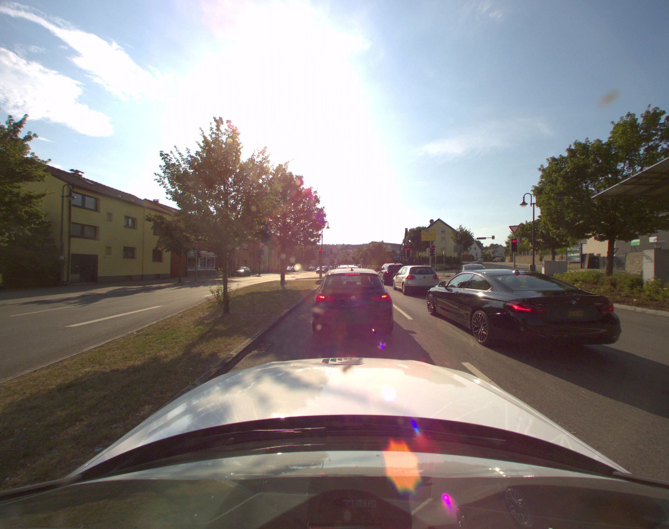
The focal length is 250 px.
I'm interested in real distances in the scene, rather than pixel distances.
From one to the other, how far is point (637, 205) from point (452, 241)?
58519 millimetres

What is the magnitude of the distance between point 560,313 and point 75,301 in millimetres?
17308

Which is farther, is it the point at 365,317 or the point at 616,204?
the point at 616,204

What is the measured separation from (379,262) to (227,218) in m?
59.9

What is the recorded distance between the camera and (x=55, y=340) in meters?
5.22

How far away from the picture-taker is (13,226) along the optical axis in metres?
11.5

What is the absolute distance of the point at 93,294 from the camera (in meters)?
14.5

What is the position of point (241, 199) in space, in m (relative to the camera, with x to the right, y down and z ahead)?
(-2.50, -1.62, 6.44)

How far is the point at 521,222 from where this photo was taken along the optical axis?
2654 centimetres

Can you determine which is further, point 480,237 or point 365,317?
point 480,237

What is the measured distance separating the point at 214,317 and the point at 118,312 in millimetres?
4362

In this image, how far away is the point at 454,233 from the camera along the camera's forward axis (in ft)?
191

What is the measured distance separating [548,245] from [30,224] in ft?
122

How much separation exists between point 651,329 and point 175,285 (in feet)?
84.7

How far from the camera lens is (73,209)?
58.7ft

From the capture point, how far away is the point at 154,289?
1787 cm

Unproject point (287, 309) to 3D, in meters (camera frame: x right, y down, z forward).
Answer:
(-1.63, 1.45, 7.88)

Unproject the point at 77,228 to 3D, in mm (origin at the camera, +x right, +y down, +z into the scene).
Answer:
(-19131, -2471, 18309)

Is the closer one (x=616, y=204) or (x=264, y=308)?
(x=264, y=308)

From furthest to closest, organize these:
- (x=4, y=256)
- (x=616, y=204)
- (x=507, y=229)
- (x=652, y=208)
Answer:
(x=507, y=229) → (x=4, y=256) → (x=616, y=204) → (x=652, y=208)

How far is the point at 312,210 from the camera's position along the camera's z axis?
18.1 meters

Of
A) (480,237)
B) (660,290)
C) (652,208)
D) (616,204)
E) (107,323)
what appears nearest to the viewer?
(107,323)

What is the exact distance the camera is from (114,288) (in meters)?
17.8
